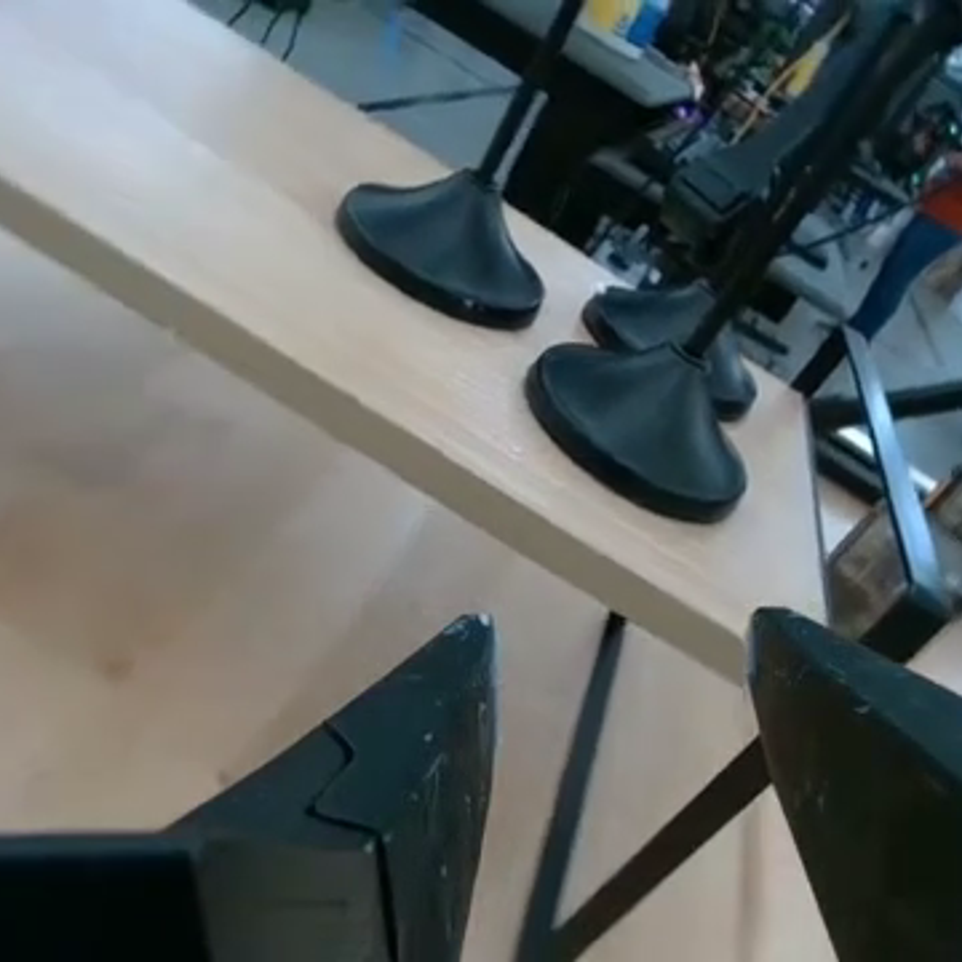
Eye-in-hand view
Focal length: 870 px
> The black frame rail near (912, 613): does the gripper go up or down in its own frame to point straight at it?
down
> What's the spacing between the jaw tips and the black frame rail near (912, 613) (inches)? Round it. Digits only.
4
